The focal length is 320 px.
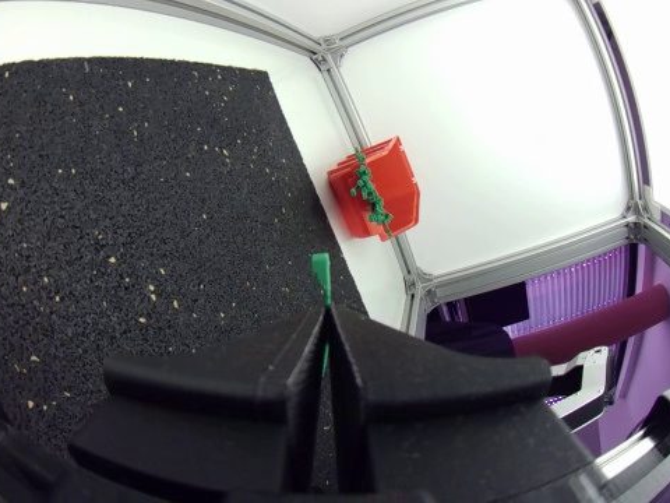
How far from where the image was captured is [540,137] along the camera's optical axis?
25.62 inches

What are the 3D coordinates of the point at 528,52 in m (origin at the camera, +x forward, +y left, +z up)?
(0.565, -0.490, 0.482)

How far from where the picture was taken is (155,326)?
0.609ft

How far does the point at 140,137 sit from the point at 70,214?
0.296 feet

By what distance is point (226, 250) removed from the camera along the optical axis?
10.62 inches

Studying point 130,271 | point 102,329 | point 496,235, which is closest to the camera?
point 102,329

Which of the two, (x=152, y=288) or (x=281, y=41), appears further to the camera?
(x=281, y=41)

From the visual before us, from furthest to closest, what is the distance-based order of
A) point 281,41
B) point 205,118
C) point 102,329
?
point 281,41
point 205,118
point 102,329

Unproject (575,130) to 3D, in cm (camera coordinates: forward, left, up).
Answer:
(60.7, -63.5, 29.9)

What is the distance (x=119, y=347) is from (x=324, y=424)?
255 mm

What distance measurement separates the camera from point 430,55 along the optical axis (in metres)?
0.647

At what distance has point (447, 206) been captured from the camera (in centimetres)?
80.3

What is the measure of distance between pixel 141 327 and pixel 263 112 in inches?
12.37

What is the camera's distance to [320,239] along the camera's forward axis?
442 mm

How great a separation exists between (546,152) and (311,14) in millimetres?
659

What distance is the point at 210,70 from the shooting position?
29.3 centimetres

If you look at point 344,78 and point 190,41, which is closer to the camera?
point 190,41

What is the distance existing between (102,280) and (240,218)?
159 millimetres

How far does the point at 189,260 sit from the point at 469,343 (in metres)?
1.099

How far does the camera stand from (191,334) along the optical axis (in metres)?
0.213

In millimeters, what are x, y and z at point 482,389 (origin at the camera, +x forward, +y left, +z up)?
(38, -20, -19)

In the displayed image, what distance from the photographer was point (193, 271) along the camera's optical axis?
0.753 feet

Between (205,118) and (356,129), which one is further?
(356,129)
